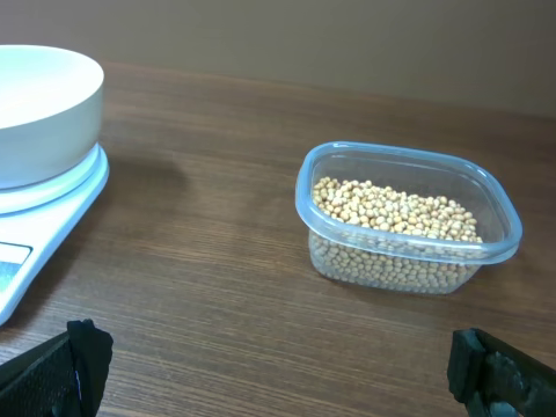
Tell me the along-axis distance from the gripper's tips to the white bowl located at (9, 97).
roughly 30.0 centimetres
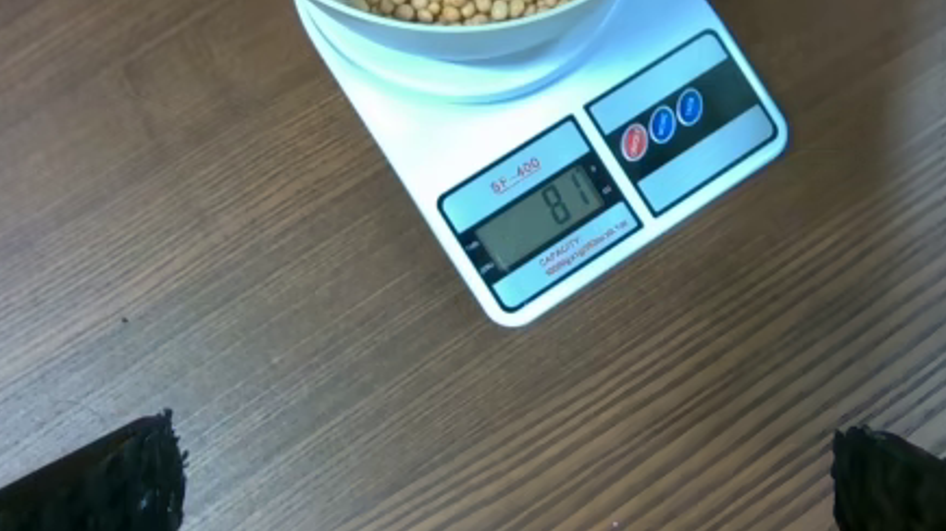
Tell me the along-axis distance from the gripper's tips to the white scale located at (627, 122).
roughly 21.1 centimetres
